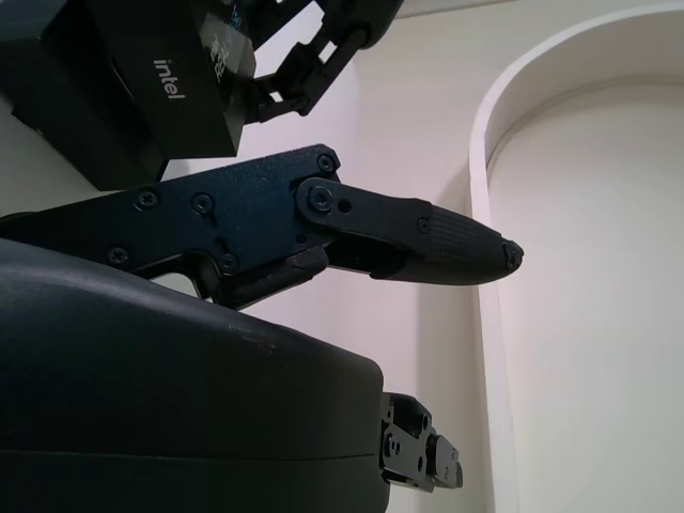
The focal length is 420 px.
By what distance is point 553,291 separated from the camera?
844 mm

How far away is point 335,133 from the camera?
902 millimetres

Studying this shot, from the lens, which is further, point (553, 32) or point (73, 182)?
point (553, 32)

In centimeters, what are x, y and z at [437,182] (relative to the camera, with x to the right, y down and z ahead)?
(22.3, -19.3, 107.4)

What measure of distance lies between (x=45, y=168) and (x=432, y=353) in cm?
73.9

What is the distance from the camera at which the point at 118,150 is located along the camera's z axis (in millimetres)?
213

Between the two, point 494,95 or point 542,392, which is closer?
point 542,392

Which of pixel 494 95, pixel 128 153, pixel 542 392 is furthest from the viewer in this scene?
pixel 494 95

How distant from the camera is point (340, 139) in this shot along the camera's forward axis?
3.123 feet

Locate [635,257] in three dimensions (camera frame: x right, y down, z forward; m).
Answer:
(0.571, -0.001, 0.833)

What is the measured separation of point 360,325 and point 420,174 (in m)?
0.44

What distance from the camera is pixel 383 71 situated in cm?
128.3

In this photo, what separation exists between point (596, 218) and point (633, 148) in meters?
0.21

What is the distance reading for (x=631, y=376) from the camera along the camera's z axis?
737 mm

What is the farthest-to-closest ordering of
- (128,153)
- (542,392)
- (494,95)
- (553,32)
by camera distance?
(553,32) > (494,95) > (542,392) > (128,153)

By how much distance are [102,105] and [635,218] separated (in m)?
0.98

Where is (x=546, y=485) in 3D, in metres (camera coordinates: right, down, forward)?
(0.329, 0.383, 0.697)

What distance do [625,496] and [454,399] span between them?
29.7 centimetres

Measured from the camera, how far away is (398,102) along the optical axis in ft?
3.99

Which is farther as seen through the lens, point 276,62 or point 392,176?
point 392,176

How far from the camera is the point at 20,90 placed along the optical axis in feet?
0.60

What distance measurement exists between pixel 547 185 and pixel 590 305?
30.3 centimetres

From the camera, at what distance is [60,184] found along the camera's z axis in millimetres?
225
